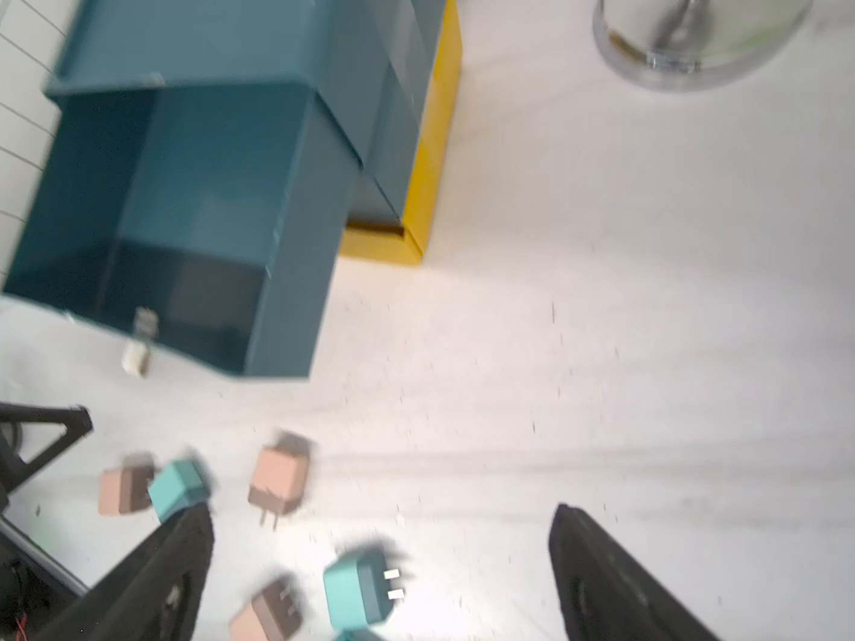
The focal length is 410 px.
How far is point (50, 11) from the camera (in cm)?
61.8
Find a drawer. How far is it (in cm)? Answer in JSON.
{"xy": [204, 200], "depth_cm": 26.4}
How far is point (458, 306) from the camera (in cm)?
35.7
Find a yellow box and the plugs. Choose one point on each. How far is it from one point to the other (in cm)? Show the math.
Yellow box: pixel (437, 124), depth ≈ 35.4 cm
Plugs: pixel (280, 479), depth ≈ 34.9 cm
Gap across the image ≈ 31.8 cm
Depth gap = 35.4 - 34.9 = 0.5 cm
Straight-line distance = sqrt(gap across the image^2 + depth gap^2) = sqrt(31.8^2 + 0.5^2) = 31.8 cm
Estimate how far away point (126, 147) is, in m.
0.278
